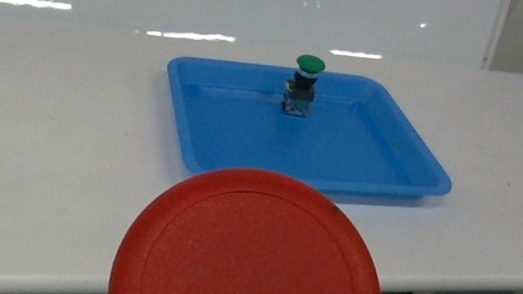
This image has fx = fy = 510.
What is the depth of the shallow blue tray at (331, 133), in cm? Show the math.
Physical span ≈ 32.9 cm
Edges: (176, 115), (424, 144)
Span in the image = √((424 − 176)² + (144 − 115)²) = 250 px
Depth = focal length × physical span ÷ span in the image = 510 × 32.9 ÷ 250 = 67.1 cm
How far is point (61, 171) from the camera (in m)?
0.55
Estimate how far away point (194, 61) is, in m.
0.70
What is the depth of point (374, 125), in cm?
71.3
